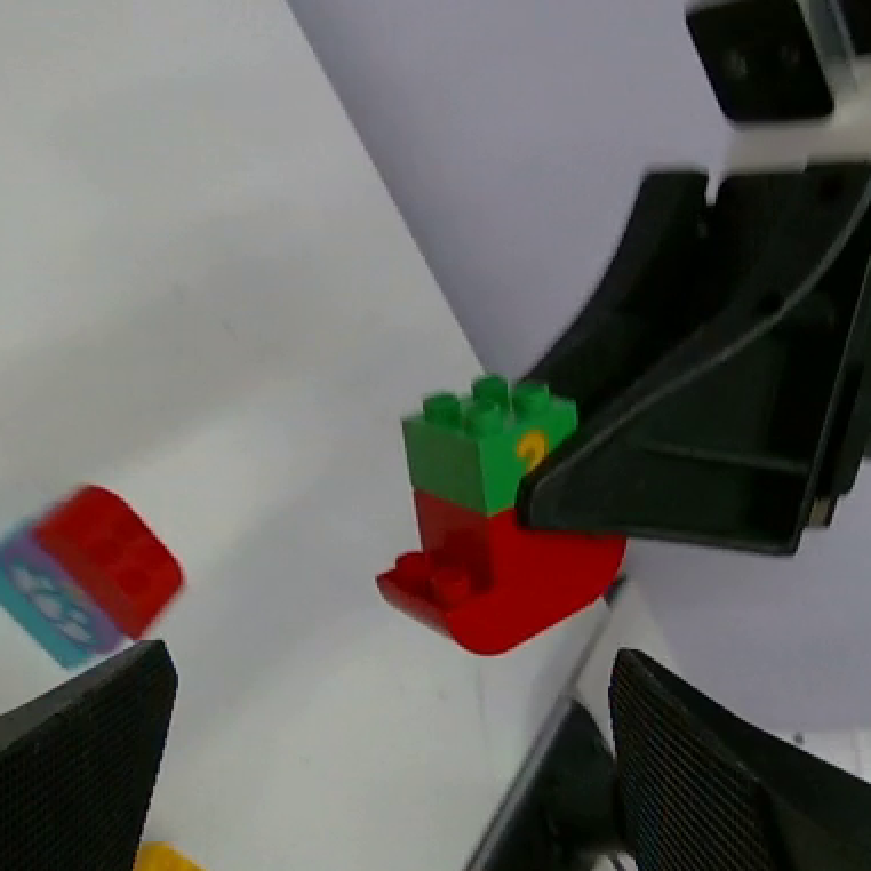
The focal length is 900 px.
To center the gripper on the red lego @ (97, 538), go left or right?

Left

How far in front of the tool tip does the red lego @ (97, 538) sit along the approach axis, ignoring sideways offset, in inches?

5.8 inches

